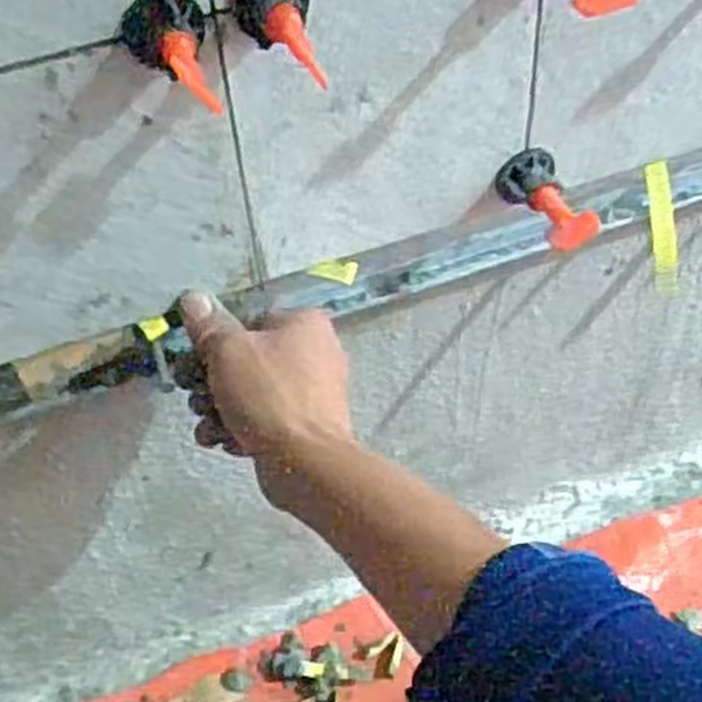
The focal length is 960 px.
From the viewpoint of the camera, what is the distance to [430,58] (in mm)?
442

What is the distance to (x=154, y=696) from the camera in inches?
29.14

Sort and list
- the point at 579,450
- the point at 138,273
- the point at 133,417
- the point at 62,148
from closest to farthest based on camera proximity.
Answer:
the point at 62,148
the point at 138,273
the point at 133,417
the point at 579,450

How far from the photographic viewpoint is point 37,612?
2.187ft

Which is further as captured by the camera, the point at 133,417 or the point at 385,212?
the point at 133,417

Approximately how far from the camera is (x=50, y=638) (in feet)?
2.27

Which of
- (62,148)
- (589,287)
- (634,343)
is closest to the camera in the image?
(62,148)

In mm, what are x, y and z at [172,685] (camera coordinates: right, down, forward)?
(-139, 261, 744)

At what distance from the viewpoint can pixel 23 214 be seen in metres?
0.41

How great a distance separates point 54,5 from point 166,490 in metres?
0.35

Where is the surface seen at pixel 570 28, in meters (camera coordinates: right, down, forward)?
(0.104, -0.153, 0.456)

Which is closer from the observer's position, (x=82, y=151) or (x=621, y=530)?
(x=82, y=151)

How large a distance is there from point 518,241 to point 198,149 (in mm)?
223

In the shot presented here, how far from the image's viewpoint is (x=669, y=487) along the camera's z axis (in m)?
0.84

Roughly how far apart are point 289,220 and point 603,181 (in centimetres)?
19.5

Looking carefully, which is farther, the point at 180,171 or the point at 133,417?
the point at 133,417

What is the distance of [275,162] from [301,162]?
0.043 ft

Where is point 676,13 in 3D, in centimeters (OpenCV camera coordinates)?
(15.9, -16.5, 47.4)

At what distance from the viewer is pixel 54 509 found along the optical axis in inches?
23.46

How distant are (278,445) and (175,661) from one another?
15.48 inches

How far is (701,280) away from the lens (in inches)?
27.03

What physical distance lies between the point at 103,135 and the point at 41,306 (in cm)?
9.3

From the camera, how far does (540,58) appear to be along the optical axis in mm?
463
